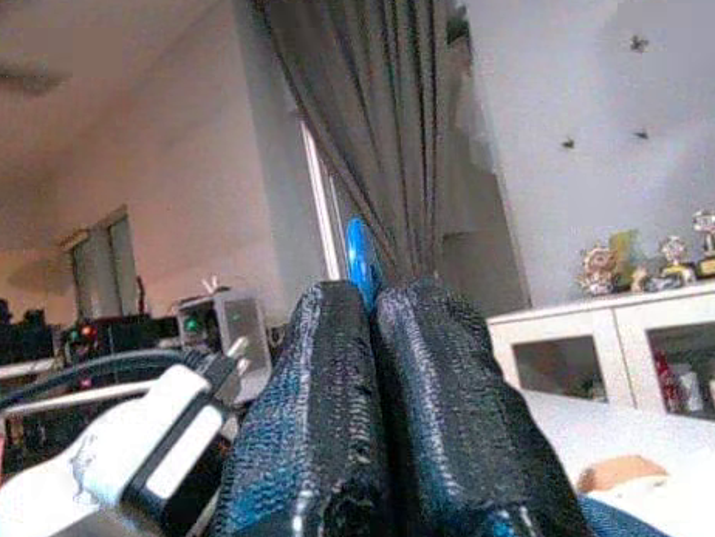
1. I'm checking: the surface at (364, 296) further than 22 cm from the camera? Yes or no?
No.
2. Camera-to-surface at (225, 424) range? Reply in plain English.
Roughly 20.4 cm.
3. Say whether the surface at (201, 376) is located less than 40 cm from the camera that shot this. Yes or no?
Yes.
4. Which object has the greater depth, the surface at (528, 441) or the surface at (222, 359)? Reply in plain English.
It would be the surface at (222, 359).
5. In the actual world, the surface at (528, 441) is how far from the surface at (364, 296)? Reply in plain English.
It comes to 3.3 cm.
